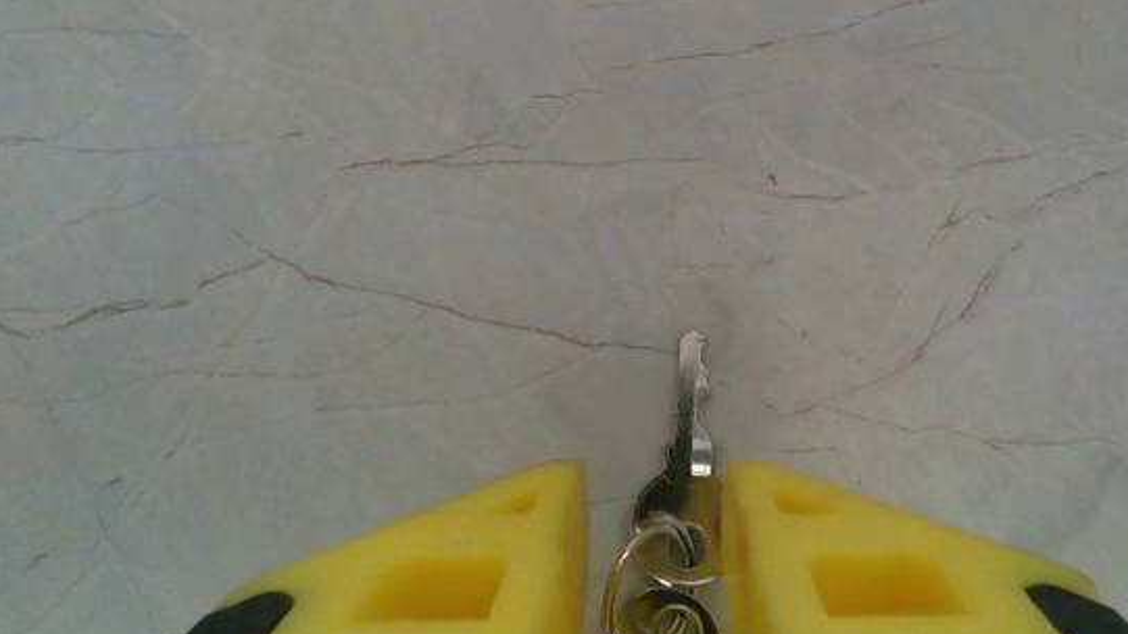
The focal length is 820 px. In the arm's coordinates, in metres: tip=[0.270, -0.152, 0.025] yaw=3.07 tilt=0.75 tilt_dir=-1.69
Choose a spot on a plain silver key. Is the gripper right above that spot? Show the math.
Plain silver key: at (689, 403)
Where the gripper would land: (653, 502)
Gap right in the picture: about 0.004 m
Gap up in the picture: about 0.011 m
Picture right, in the arm's axes = (cos(yaw), sin(yaw)) = (cos(3.07), sin(3.07)) = (-0.997, 0.072)
Picture up, in the arm's axes = (-sin(yaw), cos(yaw)) = (-0.072, -0.997)
Move = gap right * picture right + gap up * picture up = 0.004 * (-0.997, 0.072) + 0.011 * (-0.072, -0.997) = (-0.005, -0.011) m
Goal = tip + move = (0.270, -0.152) + (-0.005, -0.011) = (0.265, -0.163) m
Distance to move = sqrt((-0.005)^2 + (-0.011)^2) = 0.012 m
Lined up (within 0.02 m)? 0.012 < 0.02, so yes
